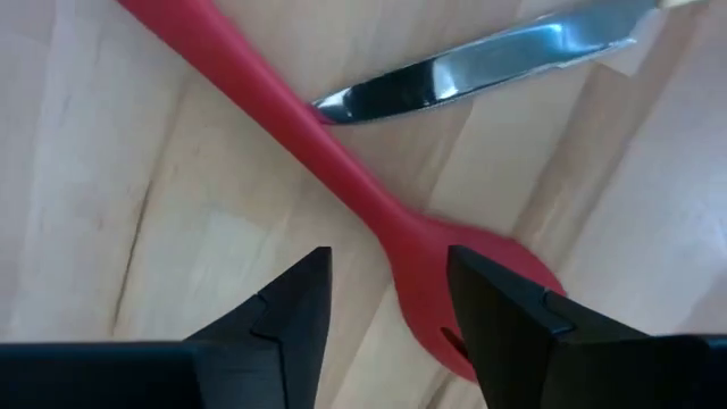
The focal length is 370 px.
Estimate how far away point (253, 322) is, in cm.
6.3
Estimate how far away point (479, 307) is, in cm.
8.5
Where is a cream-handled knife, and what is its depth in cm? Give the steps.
Position in the image: (566, 38)
Edge pixels: (498, 33), (512, 80)
Apparent size = √((512 - 498)² + (80 - 33)²) = 49 px
Actual size ≈ 1.5 cm
Distance from the camera = focal length × actual size / apparent size = 370 × 1.5 / 49 = 11.3 cm
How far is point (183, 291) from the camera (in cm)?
14.0
